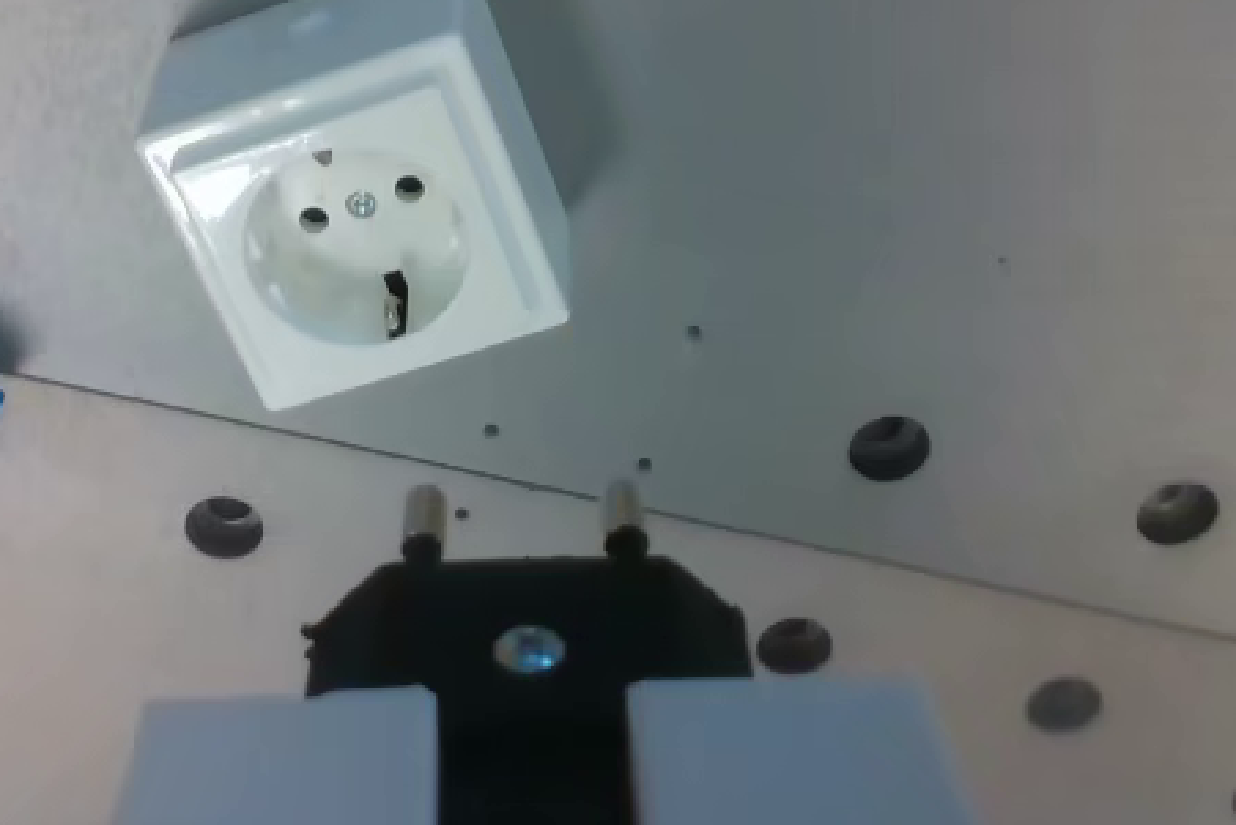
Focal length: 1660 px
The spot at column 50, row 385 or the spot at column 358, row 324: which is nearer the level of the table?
spot at column 50, row 385

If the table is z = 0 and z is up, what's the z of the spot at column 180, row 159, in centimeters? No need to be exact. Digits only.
5

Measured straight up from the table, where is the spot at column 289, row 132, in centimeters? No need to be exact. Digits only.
5

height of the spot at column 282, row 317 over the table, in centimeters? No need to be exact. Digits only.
5

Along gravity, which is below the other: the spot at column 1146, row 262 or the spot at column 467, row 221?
spot at column 1146, row 262

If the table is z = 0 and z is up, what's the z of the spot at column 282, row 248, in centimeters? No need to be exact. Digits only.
4

